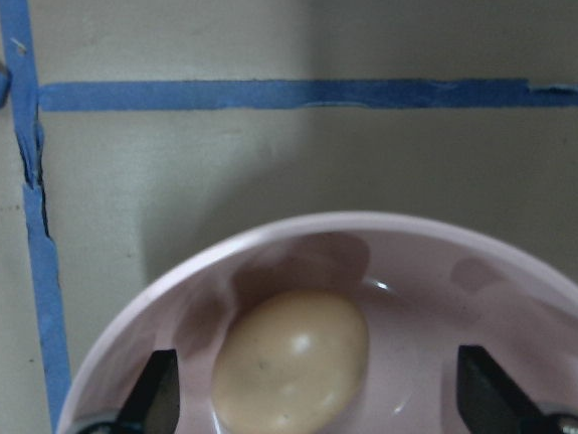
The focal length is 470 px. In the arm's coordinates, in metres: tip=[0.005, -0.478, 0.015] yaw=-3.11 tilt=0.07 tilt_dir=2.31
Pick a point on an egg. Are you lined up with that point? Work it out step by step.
Egg: at (290, 368)
Going straight down, the gripper lands at: (314, 361)
Error right in the image ≈ -0.009 m
Error up in the image ≈ 0.002 m
Image right, in the arm's axes = (cos(yaw), sin(yaw)) = (cos(-3.11), sin(-3.11)) = (-1.000, -0.032)
Image up, in the arm's axes = (-sin(yaw), cos(yaw)) = (0.032, -1.000)
Move = error right * image right + error up * image up = -0.009 * (-1.000, -0.032) + 0.002 * (0.032, -1.000) = (0.009, -0.002) m
Target = tip + move = (0.005, -0.478) + (0.009, -0.002) = (0.014, -0.480) m
Distance to move = sqrt(0.009^2 + (-0.002)^2) = 0.009 m
Lined up (within 0.02 m)? 0.009 < 0.02, so yes
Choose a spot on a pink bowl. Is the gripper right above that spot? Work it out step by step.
Pink bowl: at (437, 287)
Going straight down, the gripper lands at: (314, 361)
Error right in the image ≈ 0.047 m
Error up in the image ≈ 0.020 m
Image right, in the arm's axes = (cos(yaw), sin(yaw)) = (cos(-3.11), sin(-3.11)) = (-1.000, -0.032)
Image up, in the arm's axes = (-sin(yaw), cos(yaw)) = (0.032, -1.000)
Move = error right * image right + error up * image up = 0.047 * (-1.000, -0.032) + 0.020 * (0.032, -1.000) = (-0.046, -0.022) m
Target = tip + move = (0.005, -0.478) + (-0.046, -0.022) = (-0.041, -0.500) m
Distance to move = sqrt((-0.046)^2 + (-0.022)^2) = 0.051 m
Lined up (within 0.02 m)? 0.051 >= 0.02, so no
